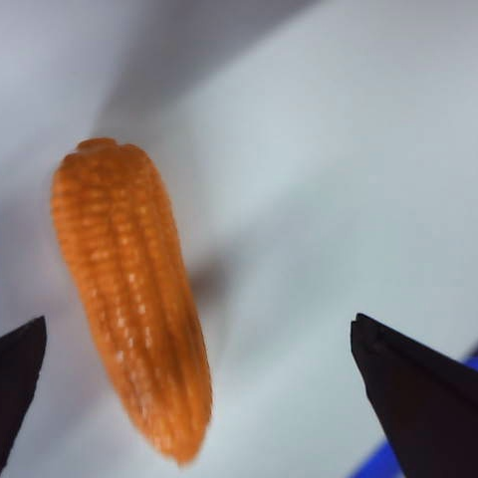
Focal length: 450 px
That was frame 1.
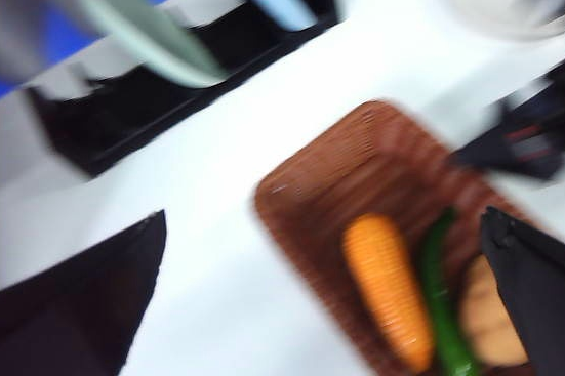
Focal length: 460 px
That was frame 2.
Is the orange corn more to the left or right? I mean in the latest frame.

right

